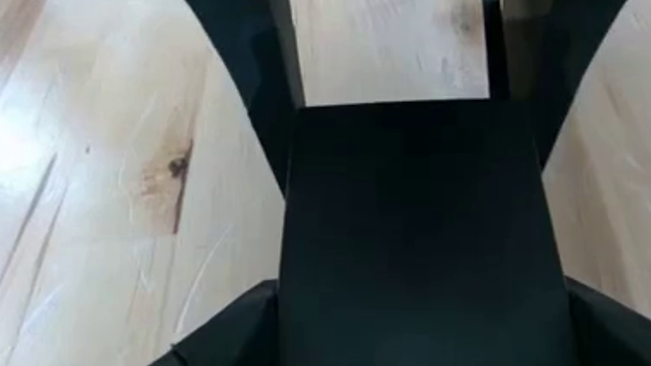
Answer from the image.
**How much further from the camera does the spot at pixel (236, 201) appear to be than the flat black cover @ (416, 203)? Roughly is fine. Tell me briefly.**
Just about 8cm.

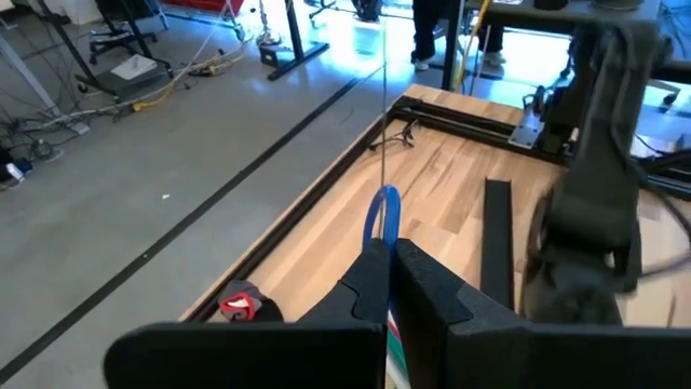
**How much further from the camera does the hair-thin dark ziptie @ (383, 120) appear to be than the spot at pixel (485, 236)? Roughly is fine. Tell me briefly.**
Just about 24cm.

